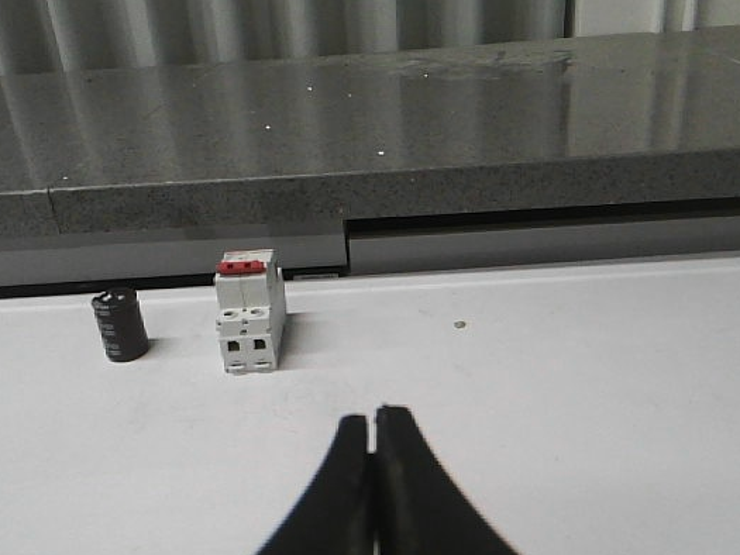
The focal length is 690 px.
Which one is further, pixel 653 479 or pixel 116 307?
pixel 116 307

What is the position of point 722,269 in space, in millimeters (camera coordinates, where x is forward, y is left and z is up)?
(562, -283, 6)

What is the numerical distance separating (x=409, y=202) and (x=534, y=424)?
0.215 metres

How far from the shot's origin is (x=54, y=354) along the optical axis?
51.4 cm

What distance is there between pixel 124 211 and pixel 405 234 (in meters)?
0.227

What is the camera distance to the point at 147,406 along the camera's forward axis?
0.446m

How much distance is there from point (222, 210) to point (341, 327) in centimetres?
13.6

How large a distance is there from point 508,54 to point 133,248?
2.077 ft

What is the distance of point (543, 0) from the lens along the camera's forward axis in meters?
1.064

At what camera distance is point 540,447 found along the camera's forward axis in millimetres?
386

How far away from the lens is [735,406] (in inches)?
16.09

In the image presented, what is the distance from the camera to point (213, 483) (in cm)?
37.8

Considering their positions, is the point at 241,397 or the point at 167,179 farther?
the point at 167,179

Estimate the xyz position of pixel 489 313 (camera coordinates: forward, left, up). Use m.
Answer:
(0.524, -0.090, -0.027)

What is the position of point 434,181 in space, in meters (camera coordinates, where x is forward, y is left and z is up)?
(0.540, -0.051, 0.075)

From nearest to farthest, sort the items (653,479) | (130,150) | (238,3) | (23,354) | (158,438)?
(653,479) < (158,438) < (23,354) < (130,150) < (238,3)

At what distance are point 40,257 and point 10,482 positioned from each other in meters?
0.247

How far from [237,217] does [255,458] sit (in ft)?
0.734

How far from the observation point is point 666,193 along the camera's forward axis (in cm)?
54.4

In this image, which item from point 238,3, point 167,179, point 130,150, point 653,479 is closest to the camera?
point 653,479

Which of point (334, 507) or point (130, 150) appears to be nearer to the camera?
point (334, 507)

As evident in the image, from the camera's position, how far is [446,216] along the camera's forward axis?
59.8 centimetres

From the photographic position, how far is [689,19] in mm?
1087
